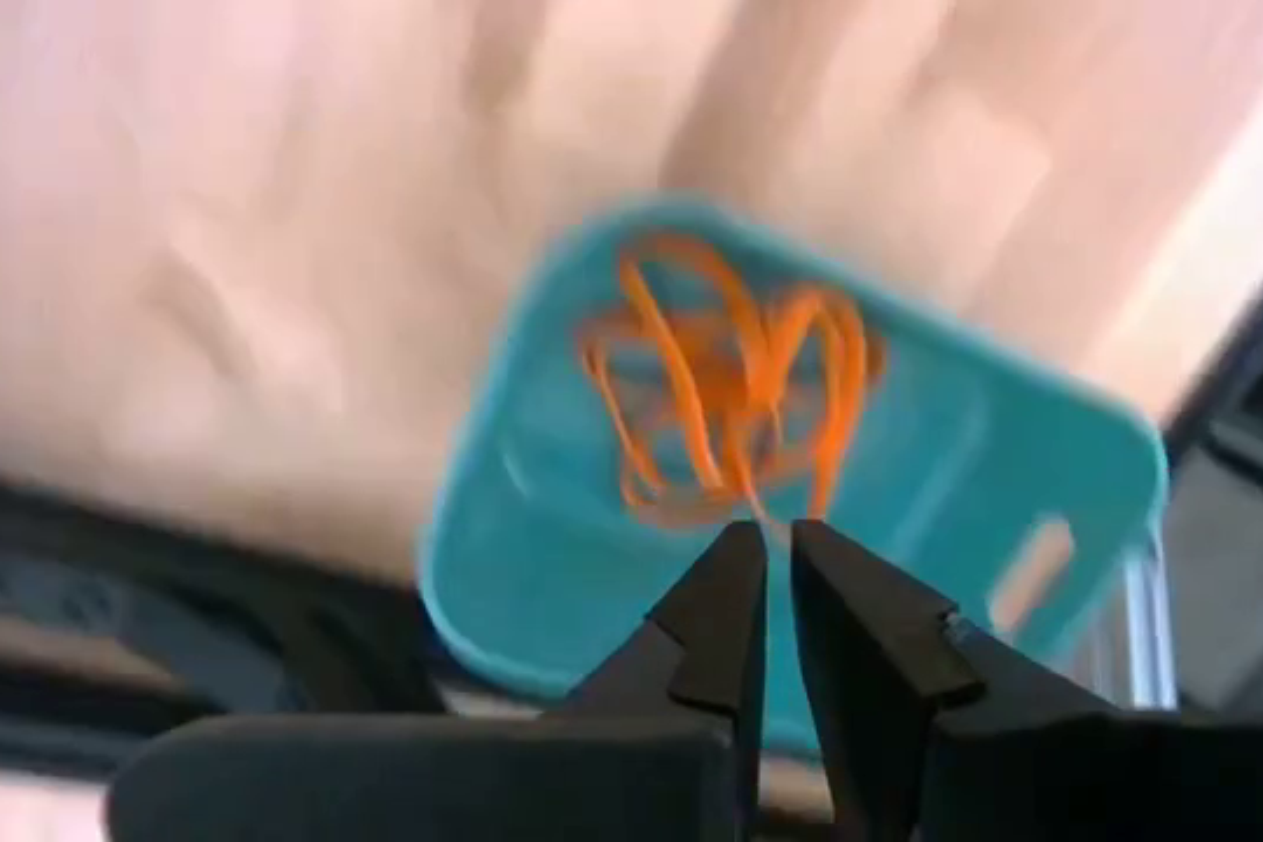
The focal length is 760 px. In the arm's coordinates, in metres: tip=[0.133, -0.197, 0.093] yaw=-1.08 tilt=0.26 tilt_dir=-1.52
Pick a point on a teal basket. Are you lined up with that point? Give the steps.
Teal basket: at (974, 506)
Spot straight below the gripper: (660, 354)
Gap right in the picture ~ 0.090 m
Gap up in the picture ~ -0.053 m
Picture right, in the arm's axes = (cos(yaw), sin(yaw)) = (cos(-1.08), sin(-1.08)) = (0.471, -0.882)
Picture up, in the arm's axes = (-sin(yaw), cos(yaw)) = (0.882, 0.471)
Move = gap right * picture right + gap up * picture up = 0.090 * (0.471, -0.882) + (-0.053) * (0.882, 0.471) = (-0.004, -0.104) m
New position = tip + move = (0.133, -0.197) + (-0.004, -0.104) = (0.129, -0.301) m
Distance to move = sqrt((-0.004)**2 + (-0.104)**2) = 0.104 m
Lined up (within 0.02 m)? 0.104 >= 0.02, so no
